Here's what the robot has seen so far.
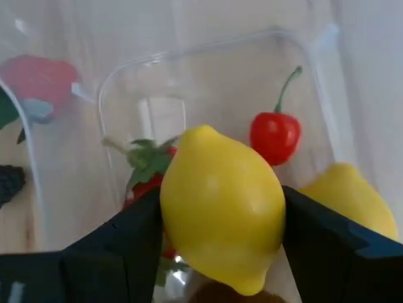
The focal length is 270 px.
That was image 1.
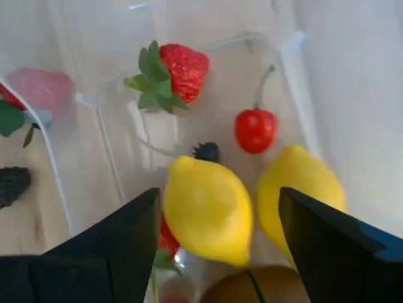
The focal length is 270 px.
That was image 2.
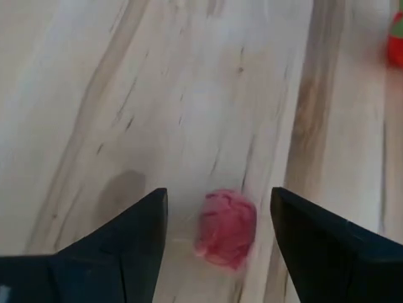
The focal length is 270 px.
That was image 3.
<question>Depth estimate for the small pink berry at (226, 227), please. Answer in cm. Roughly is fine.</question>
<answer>About 9 cm.</answer>
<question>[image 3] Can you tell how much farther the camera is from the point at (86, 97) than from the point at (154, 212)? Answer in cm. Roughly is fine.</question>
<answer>I'd say 4 cm.</answer>
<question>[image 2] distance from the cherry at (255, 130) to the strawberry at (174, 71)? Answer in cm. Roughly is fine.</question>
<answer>It comes to 5 cm.</answer>
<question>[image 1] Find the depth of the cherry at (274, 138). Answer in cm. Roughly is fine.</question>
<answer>It's about 12 cm away.</answer>
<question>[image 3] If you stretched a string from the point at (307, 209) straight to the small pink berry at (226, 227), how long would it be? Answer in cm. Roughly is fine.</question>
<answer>3 cm or so.</answer>
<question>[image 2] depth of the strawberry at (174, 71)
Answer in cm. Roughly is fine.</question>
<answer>13 cm from the camera.</answer>
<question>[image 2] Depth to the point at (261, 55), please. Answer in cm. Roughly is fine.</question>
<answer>I'd say 16 cm.</answer>
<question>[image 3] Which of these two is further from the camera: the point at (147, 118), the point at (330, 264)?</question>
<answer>The point at (147, 118) is farther.</answer>
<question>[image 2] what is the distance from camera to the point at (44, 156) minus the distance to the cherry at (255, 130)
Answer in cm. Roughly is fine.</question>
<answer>About 2 cm.</answer>
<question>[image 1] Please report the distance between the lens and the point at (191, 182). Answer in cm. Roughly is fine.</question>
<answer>I'd estimate 8 cm.</answer>
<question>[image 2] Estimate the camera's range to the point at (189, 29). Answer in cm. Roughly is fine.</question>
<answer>The depth is 16 cm.</answer>
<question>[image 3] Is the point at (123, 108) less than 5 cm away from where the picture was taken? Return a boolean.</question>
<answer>false</answer>
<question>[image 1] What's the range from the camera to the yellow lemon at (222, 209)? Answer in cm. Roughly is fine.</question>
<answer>8 cm from the camera.</answer>
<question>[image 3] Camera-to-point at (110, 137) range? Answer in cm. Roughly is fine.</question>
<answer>Approximately 12 cm.</answer>
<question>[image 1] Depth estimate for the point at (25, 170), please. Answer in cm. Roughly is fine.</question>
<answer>Looks like 14 cm.</answer>
